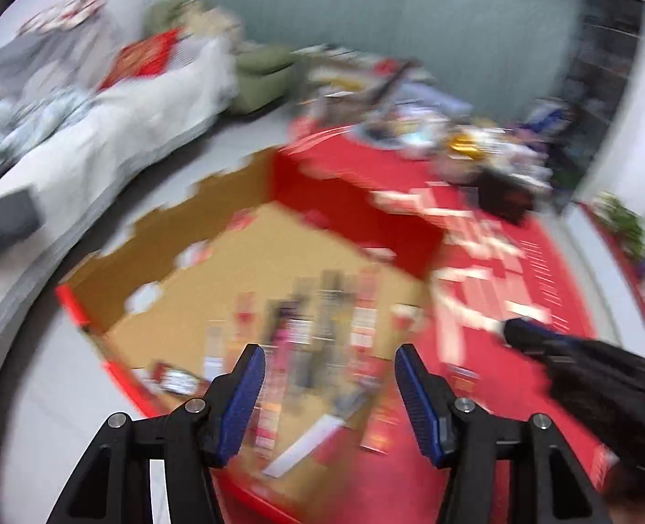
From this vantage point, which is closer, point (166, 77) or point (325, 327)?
point (325, 327)

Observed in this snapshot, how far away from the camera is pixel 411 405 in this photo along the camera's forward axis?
0.085m

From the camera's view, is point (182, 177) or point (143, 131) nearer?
point (143, 131)

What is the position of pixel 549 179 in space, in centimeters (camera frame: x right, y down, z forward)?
(188.3, -73.1, 171.0)

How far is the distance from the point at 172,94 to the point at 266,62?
92.8 centimetres

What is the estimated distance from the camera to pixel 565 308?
35.6 cm

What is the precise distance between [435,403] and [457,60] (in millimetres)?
2632

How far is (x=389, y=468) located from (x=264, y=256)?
0.844ft

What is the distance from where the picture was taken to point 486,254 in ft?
1.323

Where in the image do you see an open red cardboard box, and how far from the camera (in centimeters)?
(353, 190), 30.7 centimeters

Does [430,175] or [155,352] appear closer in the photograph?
[155,352]

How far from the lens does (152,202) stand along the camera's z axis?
3.324ft

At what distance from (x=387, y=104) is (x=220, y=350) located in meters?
0.583

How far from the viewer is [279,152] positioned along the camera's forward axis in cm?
32.9

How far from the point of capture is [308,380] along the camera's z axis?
231 millimetres

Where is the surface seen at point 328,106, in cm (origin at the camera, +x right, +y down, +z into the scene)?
(1.4, -43.0, 69.3)

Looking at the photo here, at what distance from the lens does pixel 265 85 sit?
63.59 inches

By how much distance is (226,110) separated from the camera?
57.68 inches
